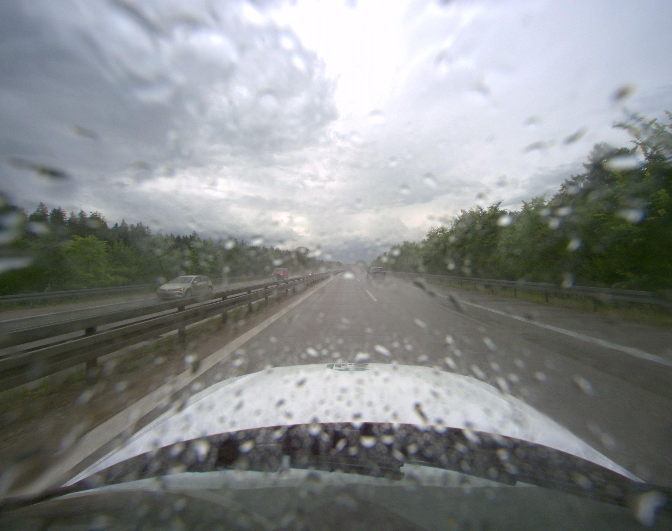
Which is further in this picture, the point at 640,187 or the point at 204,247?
the point at 204,247

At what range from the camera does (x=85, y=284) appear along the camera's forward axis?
1939 cm

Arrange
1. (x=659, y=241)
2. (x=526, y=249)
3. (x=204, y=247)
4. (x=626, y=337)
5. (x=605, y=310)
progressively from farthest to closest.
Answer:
(x=204, y=247) > (x=526, y=249) > (x=659, y=241) > (x=605, y=310) > (x=626, y=337)

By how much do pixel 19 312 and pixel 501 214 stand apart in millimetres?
29895

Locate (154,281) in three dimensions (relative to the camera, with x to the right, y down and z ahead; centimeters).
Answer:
(-1795, 154, 2632)

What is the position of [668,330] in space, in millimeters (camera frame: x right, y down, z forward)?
(7438, 1437, 5548)

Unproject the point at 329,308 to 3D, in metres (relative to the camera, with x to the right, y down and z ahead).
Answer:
(-0.24, 1.59, 9.78)

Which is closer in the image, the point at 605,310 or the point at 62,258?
the point at 605,310

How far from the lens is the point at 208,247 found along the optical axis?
3550 cm

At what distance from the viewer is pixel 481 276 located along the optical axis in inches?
875

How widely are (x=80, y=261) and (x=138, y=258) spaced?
5503mm

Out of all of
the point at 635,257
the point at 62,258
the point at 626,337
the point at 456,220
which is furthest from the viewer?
the point at 456,220

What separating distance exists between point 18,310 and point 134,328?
49.7 feet

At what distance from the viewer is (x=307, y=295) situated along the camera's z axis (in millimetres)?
14719

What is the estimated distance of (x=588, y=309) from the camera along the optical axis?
324 inches

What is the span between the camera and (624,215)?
8.36 meters

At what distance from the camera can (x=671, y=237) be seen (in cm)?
755

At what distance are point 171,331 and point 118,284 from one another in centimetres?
2298

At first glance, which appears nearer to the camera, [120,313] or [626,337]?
[120,313]

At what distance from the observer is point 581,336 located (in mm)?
5358

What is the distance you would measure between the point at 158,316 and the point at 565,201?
59.0ft

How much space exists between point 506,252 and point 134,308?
1758 cm

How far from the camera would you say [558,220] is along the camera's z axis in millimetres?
13075
